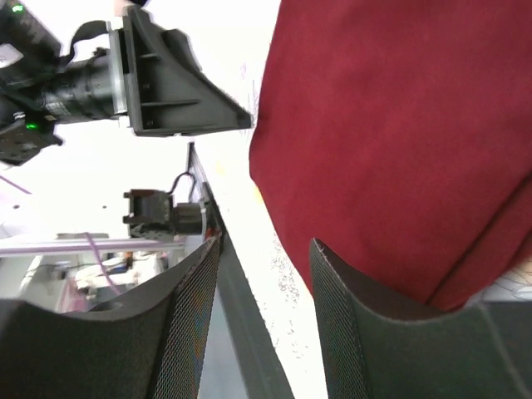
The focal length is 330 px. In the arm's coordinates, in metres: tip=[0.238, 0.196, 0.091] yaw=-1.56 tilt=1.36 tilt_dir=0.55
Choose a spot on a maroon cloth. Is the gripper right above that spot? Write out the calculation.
Maroon cloth: at (391, 154)
Where the gripper would land: (354, 245)
Error right in the image ≈ 0.031 m
Error up in the image ≈ 0.040 m
Image right, in the arm's axes = (cos(yaw), sin(yaw)) = (cos(-1.56), sin(-1.56)) = (0.011, -1.000)
Image up, in the arm's axes = (-sin(yaw), cos(yaw)) = (1.000, 0.011)
Move = error right × image right + error up × image up = 0.031 × (0.011, -1.000) + 0.040 × (1.000, 0.011) = (0.040, -0.031) m
Target = tip + move = (0.238, 0.196) + (0.040, -0.031) = (0.278, 0.165) m
Length of the move = √(0.040² + (-0.031)²) = 0.051 m
Lined up (within 0.02 m)? 0.051 ≥ 0.02, so no
